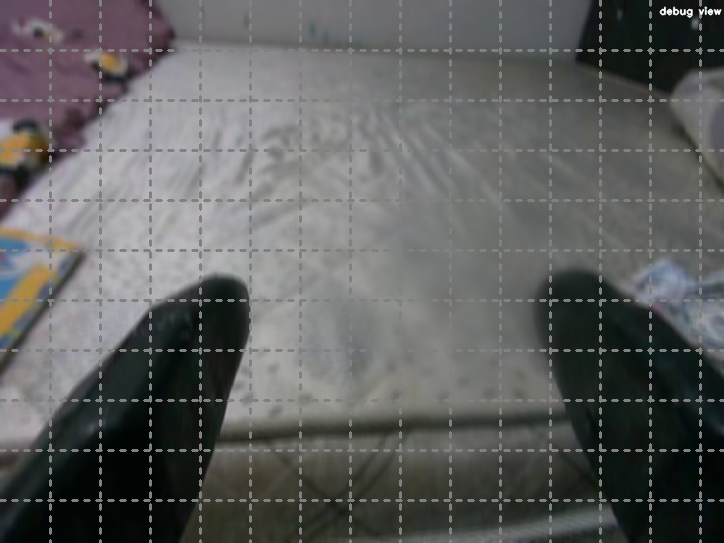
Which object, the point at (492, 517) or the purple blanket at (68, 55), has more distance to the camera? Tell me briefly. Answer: Looks like the purple blanket at (68, 55).
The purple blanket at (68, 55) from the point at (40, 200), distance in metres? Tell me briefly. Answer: 0.555 m
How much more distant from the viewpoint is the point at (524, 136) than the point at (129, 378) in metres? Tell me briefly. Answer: 0.678 m more distance.
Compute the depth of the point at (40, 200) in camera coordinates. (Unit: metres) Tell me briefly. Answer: Close to 0.448 m.
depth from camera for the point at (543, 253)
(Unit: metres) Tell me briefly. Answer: 0.419 m from the camera.
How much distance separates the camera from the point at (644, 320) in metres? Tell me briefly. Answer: Looks like 0.070 m.
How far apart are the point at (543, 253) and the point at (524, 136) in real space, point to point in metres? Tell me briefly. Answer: That's roughly 0.390 m.
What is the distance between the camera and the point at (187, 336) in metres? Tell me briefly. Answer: Depth: 0.069 m.
